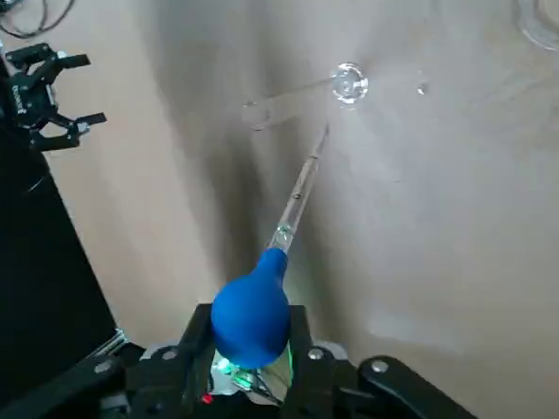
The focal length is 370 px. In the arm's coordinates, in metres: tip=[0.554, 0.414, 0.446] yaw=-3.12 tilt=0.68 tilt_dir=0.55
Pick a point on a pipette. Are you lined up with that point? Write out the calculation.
Pipette: pixel (293, 208)
Going straight down, the gripper lands at: (457, 116)
Offset right in the picture ≈ -0.037 m
Offset up in the picture ≈ 0.005 m, after correcting for the viewing angle (in raw pixels, the point is below the landing spot)
Picture right, in the arm's axes = (cos(yaw), sin(yaw)) = (cos(-3.12), sin(-3.12)) = (-1.000, -0.022)
Picture up, in the arm's axes = (-sin(yaw), cos(yaw)) = (0.022, -1.000)
Move = offset right · picture right + offset up · picture up = -0.037 · (-1.000, -0.022) + 0.005 · (0.022, -1.000) = (0.037, -0.004) m
Target = tip + move = (0.554, 0.414) + (0.037, -0.004) = (0.591, 0.410) m
Distance to move = √(0.037² + (-0.004)²) = 0.037 m
Lined up (within 0.02 m)? 0.037 ≥ 0.02, so no
